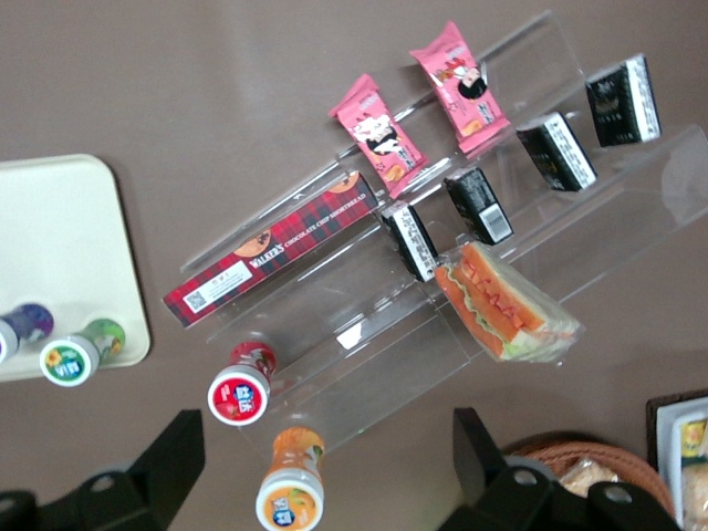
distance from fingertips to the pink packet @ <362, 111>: 36 centimeters.
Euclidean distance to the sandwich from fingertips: 19 centimeters.
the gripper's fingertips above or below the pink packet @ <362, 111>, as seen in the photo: Below.
